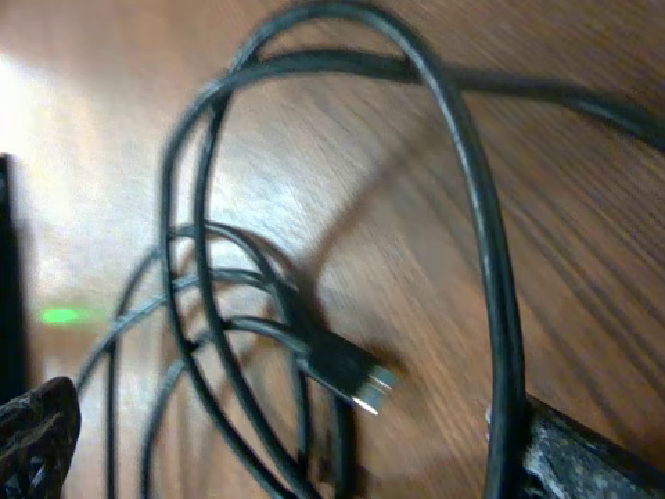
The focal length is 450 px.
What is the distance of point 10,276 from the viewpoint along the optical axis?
14.63 inches

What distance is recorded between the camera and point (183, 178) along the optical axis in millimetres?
226

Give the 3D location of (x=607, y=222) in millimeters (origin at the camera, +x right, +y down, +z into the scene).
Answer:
(65, -6, 112)

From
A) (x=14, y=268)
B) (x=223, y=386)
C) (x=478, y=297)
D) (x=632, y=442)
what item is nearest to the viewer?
(x=632, y=442)

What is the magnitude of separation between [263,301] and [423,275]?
2.68 inches

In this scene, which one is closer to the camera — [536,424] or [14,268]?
[536,424]

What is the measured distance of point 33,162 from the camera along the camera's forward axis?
390 mm

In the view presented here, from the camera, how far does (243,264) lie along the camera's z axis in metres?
0.187

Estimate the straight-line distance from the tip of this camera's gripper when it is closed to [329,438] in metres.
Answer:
0.061

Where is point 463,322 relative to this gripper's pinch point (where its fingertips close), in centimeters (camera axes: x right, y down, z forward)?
(4.5, -1.4, 3.4)

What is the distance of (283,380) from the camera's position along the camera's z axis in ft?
0.545

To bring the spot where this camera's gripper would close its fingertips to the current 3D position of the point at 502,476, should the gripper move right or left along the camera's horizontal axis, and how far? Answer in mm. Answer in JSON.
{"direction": "right", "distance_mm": 42}

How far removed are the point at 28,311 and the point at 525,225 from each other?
0.375 metres

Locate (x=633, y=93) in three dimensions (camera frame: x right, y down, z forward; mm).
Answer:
(71, -37, 113)

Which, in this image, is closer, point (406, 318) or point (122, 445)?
point (406, 318)

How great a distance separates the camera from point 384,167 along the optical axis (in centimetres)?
15.3

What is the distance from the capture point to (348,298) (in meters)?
0.153

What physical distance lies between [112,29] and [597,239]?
345 millimetres

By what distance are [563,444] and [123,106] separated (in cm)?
30.1

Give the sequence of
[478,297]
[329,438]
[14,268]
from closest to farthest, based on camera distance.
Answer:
[478,297] → [329,438] → [14,268]

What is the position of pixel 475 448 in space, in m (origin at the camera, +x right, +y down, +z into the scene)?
(0.037, 0.052, 0.122)

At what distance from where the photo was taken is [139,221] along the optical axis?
0.249 m

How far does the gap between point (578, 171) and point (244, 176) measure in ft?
0.419

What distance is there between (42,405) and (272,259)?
10.9 cm

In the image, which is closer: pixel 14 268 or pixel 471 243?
pixel 471 243

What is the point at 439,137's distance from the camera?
5.58 inches

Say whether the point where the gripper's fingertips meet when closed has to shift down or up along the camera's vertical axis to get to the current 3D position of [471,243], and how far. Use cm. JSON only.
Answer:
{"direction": "up", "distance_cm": 3.6}
